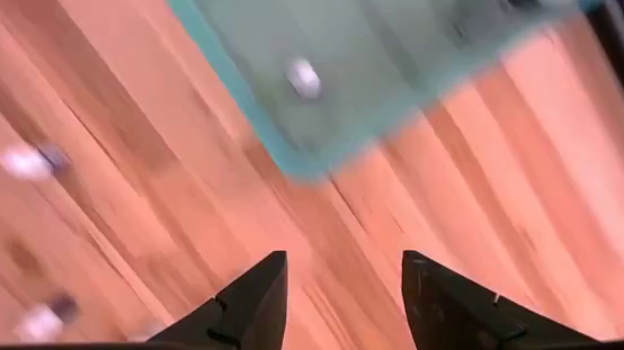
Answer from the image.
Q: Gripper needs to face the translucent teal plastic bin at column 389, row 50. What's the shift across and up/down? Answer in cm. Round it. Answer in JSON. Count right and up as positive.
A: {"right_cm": 5, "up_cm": 7}
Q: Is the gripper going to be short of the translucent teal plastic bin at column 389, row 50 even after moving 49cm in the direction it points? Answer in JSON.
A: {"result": false}
